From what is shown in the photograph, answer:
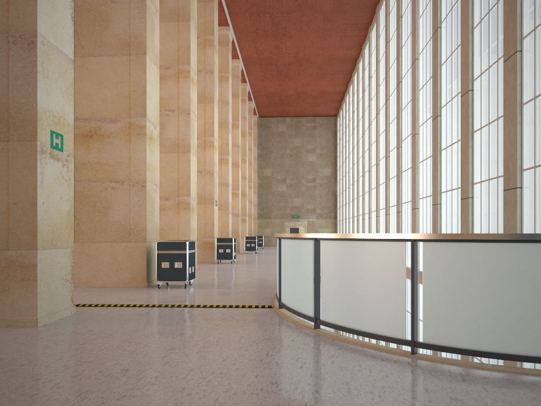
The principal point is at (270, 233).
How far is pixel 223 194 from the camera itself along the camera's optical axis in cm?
3523

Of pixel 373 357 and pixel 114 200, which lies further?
pixel 114 200

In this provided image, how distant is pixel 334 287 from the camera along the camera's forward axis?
8.05 metres

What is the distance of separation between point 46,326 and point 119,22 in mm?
11013

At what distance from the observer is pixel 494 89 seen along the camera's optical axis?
44.9ft

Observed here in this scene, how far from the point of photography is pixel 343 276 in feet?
25.7

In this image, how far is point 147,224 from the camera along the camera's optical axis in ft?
50.8

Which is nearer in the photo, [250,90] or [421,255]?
[421,255]

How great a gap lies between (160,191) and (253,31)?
19.8m

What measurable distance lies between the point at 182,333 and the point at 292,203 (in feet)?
180

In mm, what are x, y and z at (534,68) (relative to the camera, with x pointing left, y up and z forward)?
(-6412, 4003, 11336)

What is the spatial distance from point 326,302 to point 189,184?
15022 millimetres

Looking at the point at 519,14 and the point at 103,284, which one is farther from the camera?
the point at 103,284

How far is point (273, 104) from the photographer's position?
56.4 meters

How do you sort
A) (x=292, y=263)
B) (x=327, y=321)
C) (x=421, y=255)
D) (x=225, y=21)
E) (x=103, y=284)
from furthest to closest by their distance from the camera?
1. (x=225, y=21)
2. (x=421, y=255)
3. (x=103, y=284)
4. (x=292, y=263)
5. (x=327, y=321)

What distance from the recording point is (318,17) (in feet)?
110

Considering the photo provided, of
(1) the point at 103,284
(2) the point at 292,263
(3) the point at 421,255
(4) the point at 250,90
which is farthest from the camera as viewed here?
(4) the point at 250,90

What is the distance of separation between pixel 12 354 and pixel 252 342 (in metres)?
3.55

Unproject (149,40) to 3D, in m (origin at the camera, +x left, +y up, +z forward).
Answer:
(4.08, 6.51, 15.79)

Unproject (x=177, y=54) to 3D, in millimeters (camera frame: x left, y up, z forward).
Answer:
(4408, 8479, 22100)

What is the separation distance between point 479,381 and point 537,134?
26.5 feet

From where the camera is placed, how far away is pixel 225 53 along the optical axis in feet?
116

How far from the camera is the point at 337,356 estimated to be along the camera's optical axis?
672 cm
